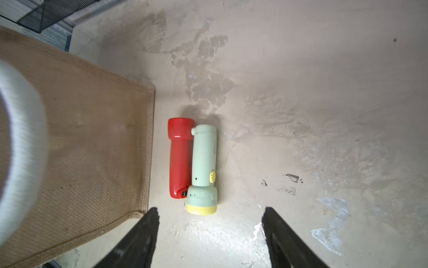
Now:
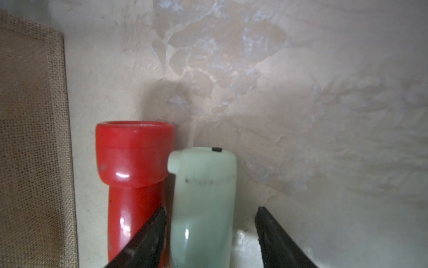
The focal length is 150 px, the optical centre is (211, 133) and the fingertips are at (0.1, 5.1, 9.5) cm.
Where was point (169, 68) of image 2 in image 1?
[192, 100]
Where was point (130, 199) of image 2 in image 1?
[179, 144]
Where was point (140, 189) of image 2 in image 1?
[182, 140]
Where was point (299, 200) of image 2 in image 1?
[243, 143]
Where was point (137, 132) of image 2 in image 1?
[182, 120]
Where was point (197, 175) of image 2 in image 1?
[200, 130]
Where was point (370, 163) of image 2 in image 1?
[265, 124]
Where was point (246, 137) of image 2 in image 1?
[222, 122]
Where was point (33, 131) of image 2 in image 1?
[140, 131]
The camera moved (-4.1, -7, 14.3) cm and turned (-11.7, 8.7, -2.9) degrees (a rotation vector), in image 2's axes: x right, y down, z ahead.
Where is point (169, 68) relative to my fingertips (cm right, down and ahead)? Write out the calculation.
Match in image 1: (192, 100)
Lens distortion: small
Corrected for the turn = (192, 100) rotated by (11.7, -8.7, 2.9) degrees = (169, 62)
Parallax in y = 62 - 68 = -6 px, too small to triangulate
Estimated depth ≈ 11.7 cm
Right of the camera ≈ -3.3 cm
Down from the camera ≈ -4.6 cm
Offset = (right, down, depth) - fingertips = (-3.3, -4.6, 11.7) - (0.1, 5.1, 9.5) = (-3.4, -9.7, 2.2) cm
Is that point where the fingertips would close? no
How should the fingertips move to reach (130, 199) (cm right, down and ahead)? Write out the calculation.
Match in image 1: (179, 144)
Lens distortion: small
Corrected for the turn = (179, 144) rotated by (11.7, -8.7, 2.9) degrees = (154, 111)
Parallax in y = 111 - 199 = -88 px
Pixels from centre = 111 - 133 = -22 px
Depth = (focal length × move down - pixels from centre × move ahead) / parallax = (150 × (-7) - (-22) × 14.3) / (-88) = (-1050 - (-314.6)) / (-88) = -735.4 / (-88) = 8.4 cm
Right of the camera ≈ -4.5 cm
Down from the camera ≈ 3.5 cm
Offset = (right, down, depth) - fingertips = (-4.5, 3.5, 8.4) - (0.1, 5.1, 9.5) = (-4.6, -1.6, -1.1) cm
Is that point where the fingertips would close? no
